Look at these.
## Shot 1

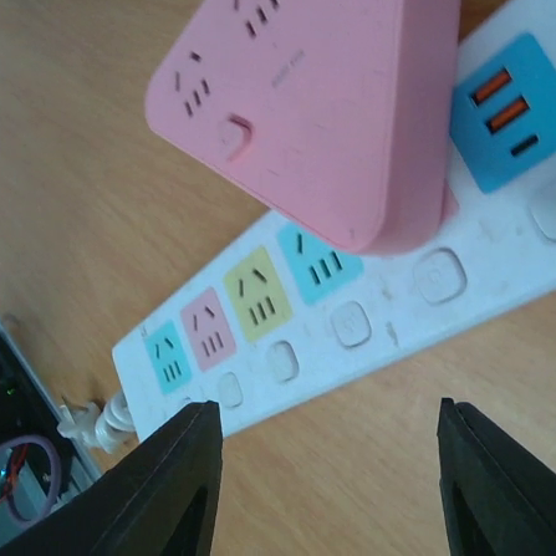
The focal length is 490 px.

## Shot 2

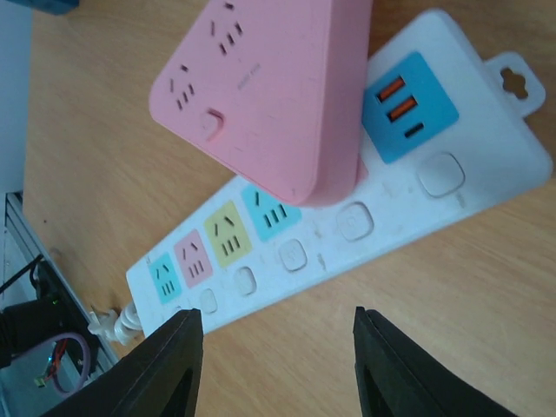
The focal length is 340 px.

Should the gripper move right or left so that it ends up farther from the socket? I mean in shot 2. Left
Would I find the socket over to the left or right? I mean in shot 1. Right
